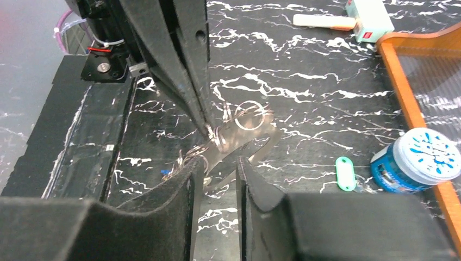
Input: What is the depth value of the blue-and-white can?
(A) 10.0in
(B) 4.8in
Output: (A) 10.0in
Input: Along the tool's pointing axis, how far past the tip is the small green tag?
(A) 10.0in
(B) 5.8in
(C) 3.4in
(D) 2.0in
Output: (C) 3.4in
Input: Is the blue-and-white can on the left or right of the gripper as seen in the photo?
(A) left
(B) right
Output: (B) right
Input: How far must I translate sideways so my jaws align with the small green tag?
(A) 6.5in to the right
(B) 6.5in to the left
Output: (A) 6.5in to the right
